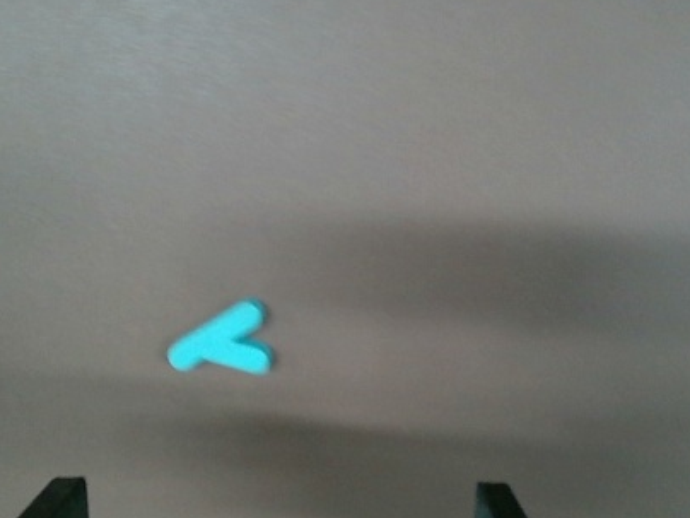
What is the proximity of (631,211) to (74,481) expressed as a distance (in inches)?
6.92

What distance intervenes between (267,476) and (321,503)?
22 millimetres

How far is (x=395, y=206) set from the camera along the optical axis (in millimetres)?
212

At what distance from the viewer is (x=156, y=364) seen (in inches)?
8.87

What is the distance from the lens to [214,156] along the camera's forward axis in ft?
0.69

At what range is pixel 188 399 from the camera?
0.745 ft

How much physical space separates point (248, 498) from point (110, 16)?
6.62 inches

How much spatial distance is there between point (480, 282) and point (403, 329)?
29 millimetres

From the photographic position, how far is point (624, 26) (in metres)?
0.20

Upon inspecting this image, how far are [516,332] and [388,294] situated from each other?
44 mm

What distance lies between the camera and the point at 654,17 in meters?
0.20

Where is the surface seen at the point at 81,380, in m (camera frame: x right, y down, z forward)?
(-0.092, 0.042, 0.228)

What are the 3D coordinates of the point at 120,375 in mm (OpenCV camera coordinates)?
(-78, 40, 227)

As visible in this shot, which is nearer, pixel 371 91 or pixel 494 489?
pixel 494 489

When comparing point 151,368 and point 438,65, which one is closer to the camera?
point 438,65

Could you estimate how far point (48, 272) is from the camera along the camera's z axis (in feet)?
0.72

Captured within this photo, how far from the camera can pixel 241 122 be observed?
209mm

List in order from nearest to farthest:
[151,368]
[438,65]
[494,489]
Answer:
1. [494,489]
2. [438,65]
3. [151,368]

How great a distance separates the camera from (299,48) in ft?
0.67

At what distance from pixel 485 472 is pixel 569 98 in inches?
4.98

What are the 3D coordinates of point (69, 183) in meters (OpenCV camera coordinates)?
(-0.091, -0.025, 0.215)

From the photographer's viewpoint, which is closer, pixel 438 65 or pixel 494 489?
pixel 494 489

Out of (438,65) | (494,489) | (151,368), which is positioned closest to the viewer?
(494,489)
